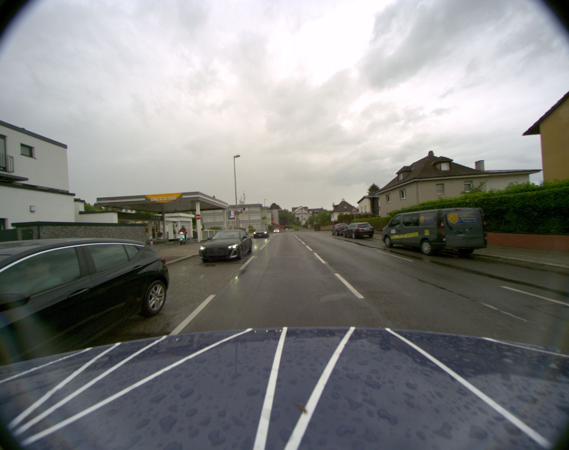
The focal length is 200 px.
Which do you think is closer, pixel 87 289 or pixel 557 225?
pixel 87 289

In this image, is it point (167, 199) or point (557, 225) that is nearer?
point (557, 225)

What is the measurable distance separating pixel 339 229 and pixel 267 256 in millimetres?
16141

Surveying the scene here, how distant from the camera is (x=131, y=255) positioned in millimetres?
3415

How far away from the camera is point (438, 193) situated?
2407 cm

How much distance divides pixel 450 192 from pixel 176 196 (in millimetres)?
31102

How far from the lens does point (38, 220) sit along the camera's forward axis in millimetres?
9674

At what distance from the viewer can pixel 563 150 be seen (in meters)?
11.8

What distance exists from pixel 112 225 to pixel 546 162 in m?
27.5

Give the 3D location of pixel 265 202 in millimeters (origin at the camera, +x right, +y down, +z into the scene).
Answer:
(-6025, -7427, 61071)

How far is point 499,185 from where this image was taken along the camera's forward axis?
2398 cm

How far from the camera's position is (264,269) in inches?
304

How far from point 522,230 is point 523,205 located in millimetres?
1189

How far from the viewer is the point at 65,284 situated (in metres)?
2.43

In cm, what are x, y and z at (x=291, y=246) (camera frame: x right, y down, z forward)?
(44, 149, 1570)

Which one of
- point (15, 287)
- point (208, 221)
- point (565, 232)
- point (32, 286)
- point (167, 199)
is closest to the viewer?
point (15, 287)

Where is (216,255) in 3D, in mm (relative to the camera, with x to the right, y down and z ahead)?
(-2966, 1203, 8583)

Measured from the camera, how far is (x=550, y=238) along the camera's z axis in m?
7.67

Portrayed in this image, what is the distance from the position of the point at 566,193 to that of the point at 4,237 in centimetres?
2005

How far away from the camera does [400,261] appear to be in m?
8.48

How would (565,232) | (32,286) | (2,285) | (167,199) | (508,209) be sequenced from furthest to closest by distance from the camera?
(167,199) > (508,209) > (565,232) > (32,286) > (2,285)

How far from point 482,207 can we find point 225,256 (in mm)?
12555

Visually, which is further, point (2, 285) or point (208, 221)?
point (208, 221)
